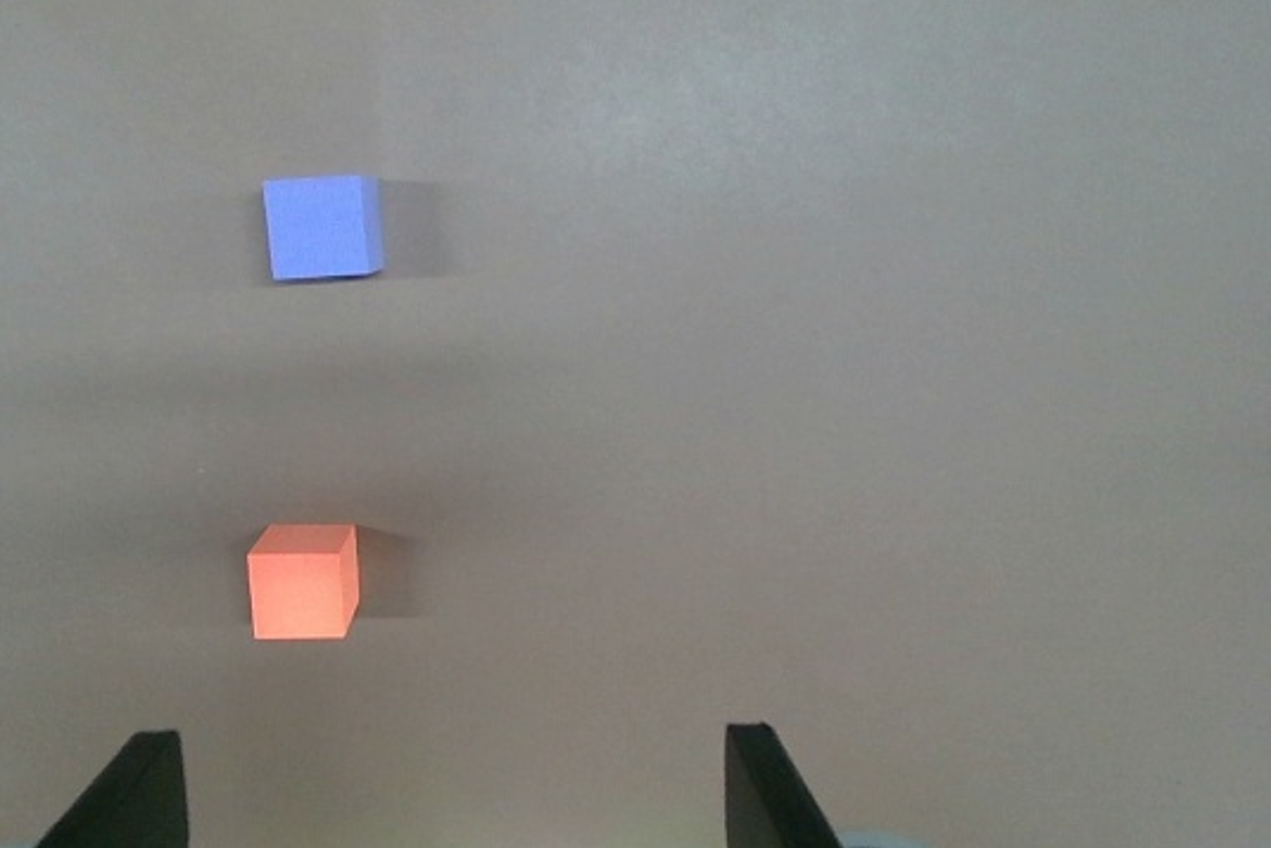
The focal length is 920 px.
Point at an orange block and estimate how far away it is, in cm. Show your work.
Pixel: (302, 564)
Edge pixels: (302, 526), (302, 637)
Span in the image = 637 − 526 = 111 px
Real span ≈ 7.6 cm
Depth = focal length × real span / span in the image = 920 × 7.6 / 111 = 63.0 cm
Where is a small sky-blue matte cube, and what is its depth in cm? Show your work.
Pixel: (324, 219)
Edge pixels: (268, 230), (377, 224)
Span in the image = √((377 − 268)² + (230 − 224)²) = 109 px
Real span ≈ 6.6 cm
Depth = focal length × real span / span in the image = 920 × 6.6 / 109 = 55.7 cm
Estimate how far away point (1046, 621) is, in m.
0.663
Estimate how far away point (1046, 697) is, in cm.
67.6
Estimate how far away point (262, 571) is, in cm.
61.0
